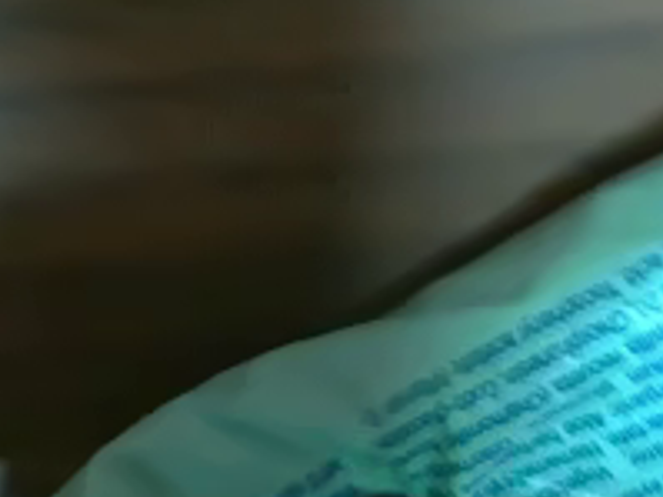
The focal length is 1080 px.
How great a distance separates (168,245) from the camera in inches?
4.09

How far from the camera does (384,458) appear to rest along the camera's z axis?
0.331 feet

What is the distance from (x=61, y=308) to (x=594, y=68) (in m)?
0.056

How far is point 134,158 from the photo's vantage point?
10.1 cm

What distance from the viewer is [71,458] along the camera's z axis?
0.357 feet

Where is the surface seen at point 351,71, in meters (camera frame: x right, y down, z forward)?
(0.002, -0.017, 0.101)

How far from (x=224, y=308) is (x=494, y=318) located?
0.083 feet

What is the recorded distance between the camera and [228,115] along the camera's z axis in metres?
0.101

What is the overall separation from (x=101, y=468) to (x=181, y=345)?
0.046ft

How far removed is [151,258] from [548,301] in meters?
0.037

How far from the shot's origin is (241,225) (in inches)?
4.10

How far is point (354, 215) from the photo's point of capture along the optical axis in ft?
0.345

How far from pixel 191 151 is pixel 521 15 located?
33 mm

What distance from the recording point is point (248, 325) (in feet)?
0.351

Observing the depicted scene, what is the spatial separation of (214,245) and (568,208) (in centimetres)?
3.4

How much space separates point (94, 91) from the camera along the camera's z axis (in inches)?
3.90

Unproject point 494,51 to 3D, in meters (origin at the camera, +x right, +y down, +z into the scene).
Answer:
(0.015, -0.018, 0.102)

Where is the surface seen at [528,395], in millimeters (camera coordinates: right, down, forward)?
(17, 13, 102)
